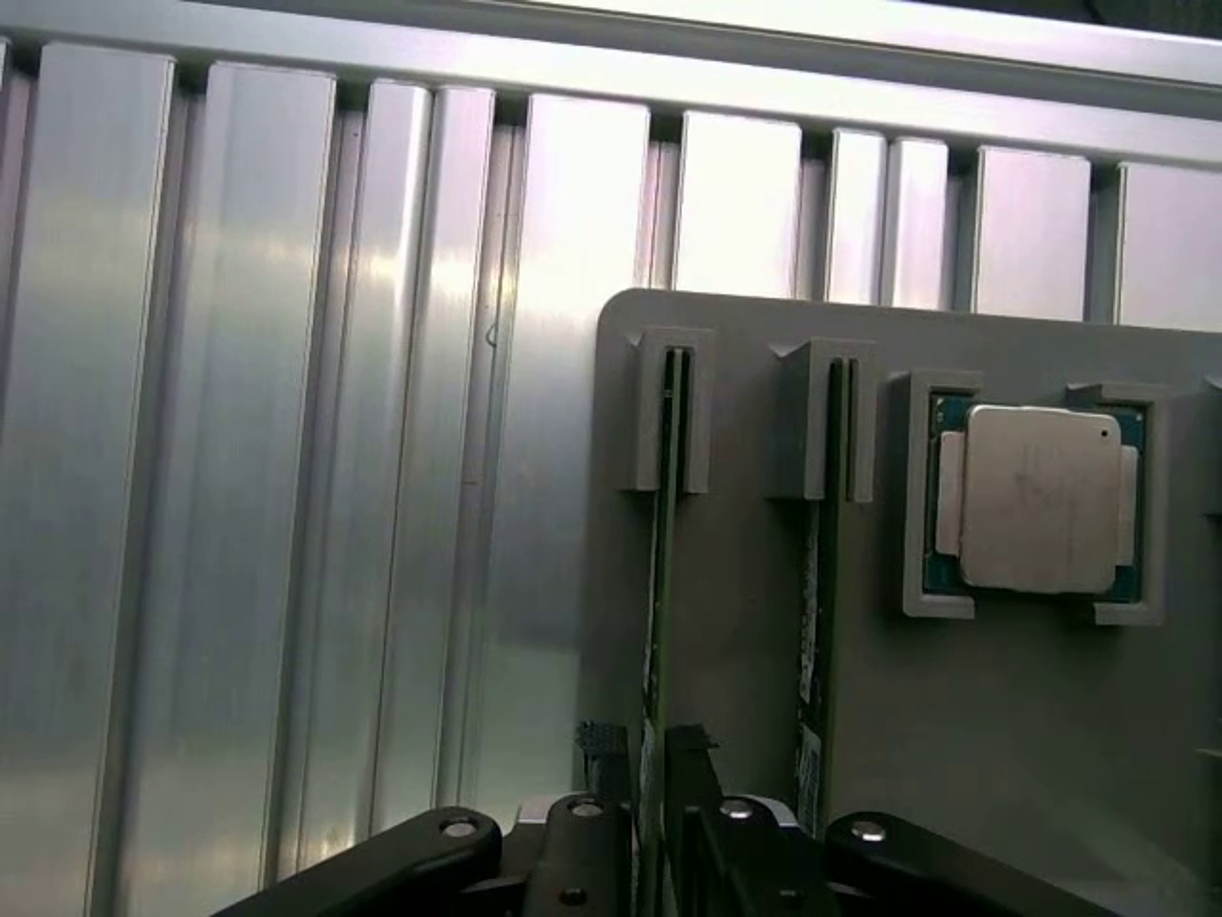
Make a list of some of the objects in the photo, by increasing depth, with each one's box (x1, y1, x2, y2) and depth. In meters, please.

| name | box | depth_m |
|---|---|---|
| silver computer processor | [959, 405, 1123, 594] | 0.174 |
| gray plastic tray | [580, 290, 1222, 913] | 0.185 |

